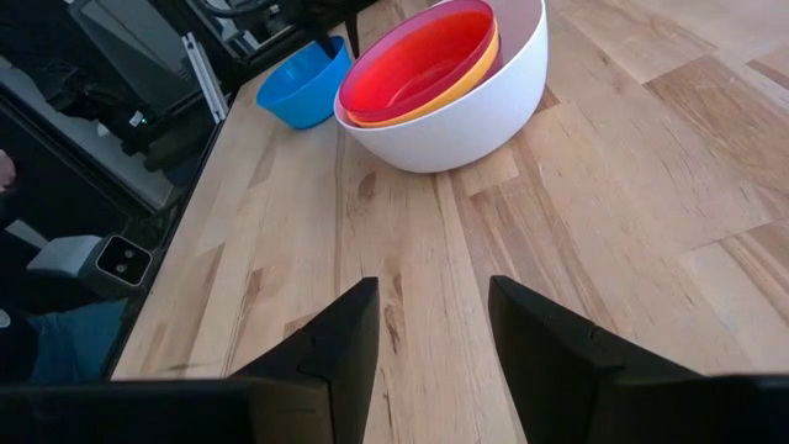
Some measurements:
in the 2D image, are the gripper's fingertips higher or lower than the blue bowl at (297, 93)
Lower.
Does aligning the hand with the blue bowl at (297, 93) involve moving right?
No.
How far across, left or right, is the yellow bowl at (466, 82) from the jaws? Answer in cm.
3.0 right
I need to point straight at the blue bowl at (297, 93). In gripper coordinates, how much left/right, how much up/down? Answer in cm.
11.1 left / 3.7 up
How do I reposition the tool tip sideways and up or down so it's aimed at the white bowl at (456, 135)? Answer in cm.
2.6 right / 2.0 up
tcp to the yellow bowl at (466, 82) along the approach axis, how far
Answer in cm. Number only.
15.5
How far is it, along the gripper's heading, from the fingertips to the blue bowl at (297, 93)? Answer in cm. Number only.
32.5
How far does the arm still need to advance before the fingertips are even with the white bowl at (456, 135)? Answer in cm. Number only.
15.5
